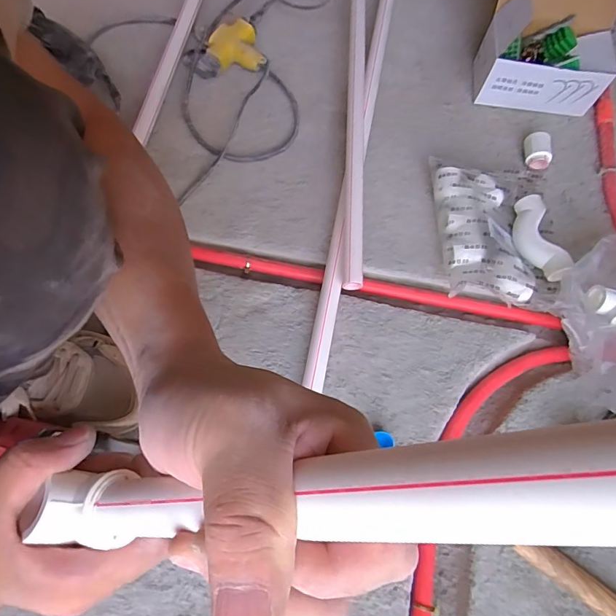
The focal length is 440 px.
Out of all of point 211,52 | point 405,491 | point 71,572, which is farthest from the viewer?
point 211,52

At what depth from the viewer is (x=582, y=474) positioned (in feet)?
0.30

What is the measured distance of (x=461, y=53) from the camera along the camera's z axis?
2.451 feet

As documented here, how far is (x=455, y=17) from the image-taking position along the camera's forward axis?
0.78 meters

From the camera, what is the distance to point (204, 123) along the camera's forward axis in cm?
67.4

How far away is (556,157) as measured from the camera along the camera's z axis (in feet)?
2.29

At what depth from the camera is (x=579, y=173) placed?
2.233 feet

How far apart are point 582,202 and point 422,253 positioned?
261 millimetres

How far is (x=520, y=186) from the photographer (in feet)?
2.12

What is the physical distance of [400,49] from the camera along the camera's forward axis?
77.1cm

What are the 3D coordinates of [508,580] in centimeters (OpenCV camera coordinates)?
(20.9, 28.6, 46.8)

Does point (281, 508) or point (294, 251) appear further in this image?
point (294, 251)

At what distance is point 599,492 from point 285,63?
2.654 ft

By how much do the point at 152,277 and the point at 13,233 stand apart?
111 millimetres

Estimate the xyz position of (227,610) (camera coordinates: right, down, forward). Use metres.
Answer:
(-0.023, 0.084, 0.121)

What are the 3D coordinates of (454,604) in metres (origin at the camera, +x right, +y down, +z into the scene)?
(0.156, 0.317, 0.475)

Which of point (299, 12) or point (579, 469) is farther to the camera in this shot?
point (299, 12)

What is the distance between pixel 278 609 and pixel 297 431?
50mm

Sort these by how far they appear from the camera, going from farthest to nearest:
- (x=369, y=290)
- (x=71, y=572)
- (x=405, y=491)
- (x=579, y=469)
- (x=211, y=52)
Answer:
1. (x=211, y=52)
2. (x=369, y=290)
3. (x=71, y=572)
4. (x=405, y=491)
5. (x=579, y=469)

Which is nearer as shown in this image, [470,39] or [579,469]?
[579,469]

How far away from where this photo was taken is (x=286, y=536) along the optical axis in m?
0.13

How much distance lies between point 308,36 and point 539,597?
2.774ft
